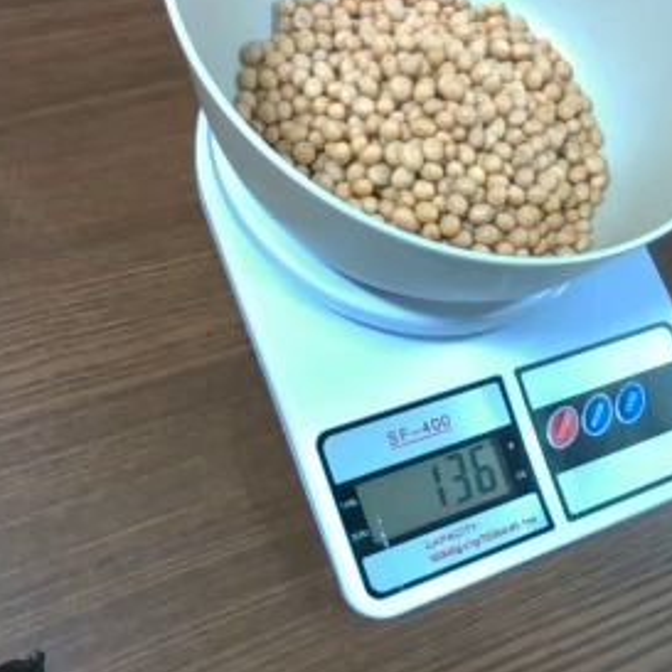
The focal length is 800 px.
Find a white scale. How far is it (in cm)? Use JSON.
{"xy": [500, 424], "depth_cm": 27.1}
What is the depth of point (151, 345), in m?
0.269
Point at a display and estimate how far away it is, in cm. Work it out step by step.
Location: (456, 478)
Edges: (367, 516), (503, 465)
Size in the image = √((503 − 367)² + (516 − 465)²) = 145 px
True size ≈ 4.9 cm
Depth = focal length × true size / size in the image = 800 × 4.9 / 145 = 27.0 cm
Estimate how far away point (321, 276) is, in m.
0.250
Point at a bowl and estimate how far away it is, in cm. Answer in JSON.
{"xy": [653, 40], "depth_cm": 26.3}
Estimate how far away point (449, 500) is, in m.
0.261
